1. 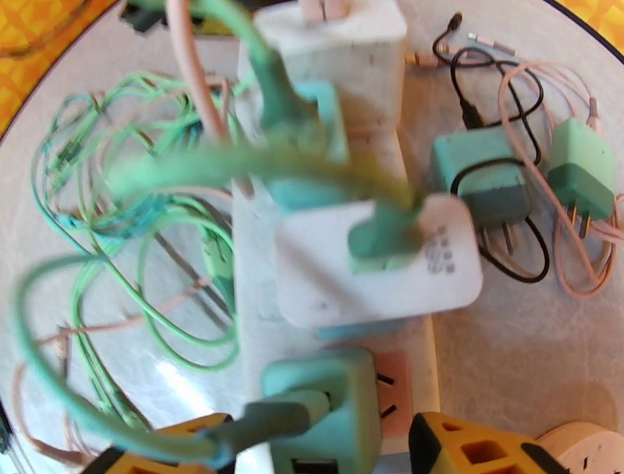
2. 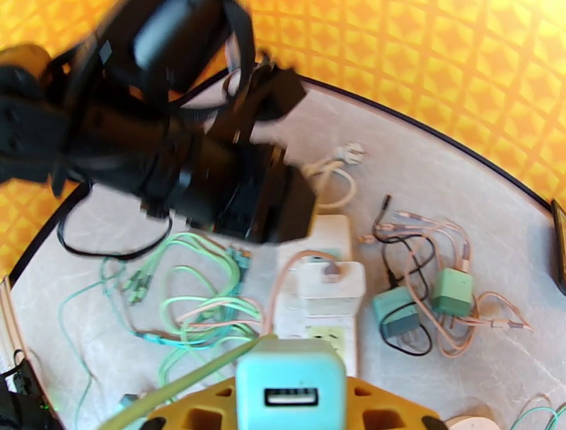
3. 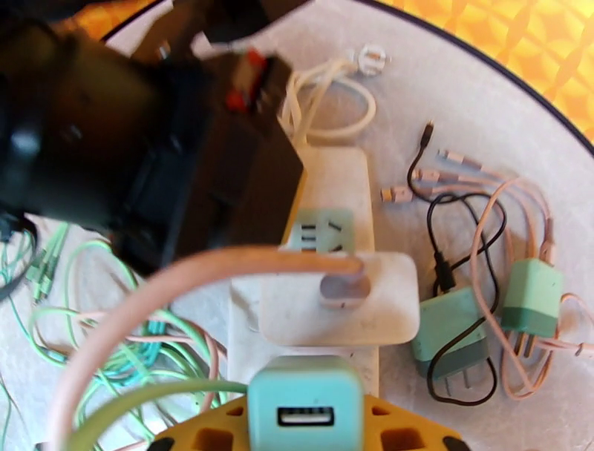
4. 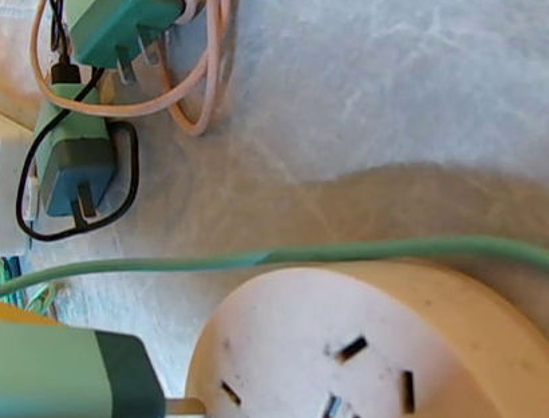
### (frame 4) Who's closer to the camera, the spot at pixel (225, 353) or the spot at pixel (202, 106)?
The spot at pixel (225, 353).

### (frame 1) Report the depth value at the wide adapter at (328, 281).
Maybe 0.079 meters.

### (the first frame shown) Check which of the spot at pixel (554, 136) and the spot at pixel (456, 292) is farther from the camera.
Looks like the spot at pixel (554, 136).

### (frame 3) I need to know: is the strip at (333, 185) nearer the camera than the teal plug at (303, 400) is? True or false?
false

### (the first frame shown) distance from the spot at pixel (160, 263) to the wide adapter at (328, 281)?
Approximately 0.132 meters.

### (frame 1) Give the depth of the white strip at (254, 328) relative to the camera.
The camera is 0.127 meters from the white strip at (254, 328).

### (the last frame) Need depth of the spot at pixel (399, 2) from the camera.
About 0.124 meters from the camera.

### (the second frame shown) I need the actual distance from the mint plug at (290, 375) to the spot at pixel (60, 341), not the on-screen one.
Around 0.432 meters, point to point.

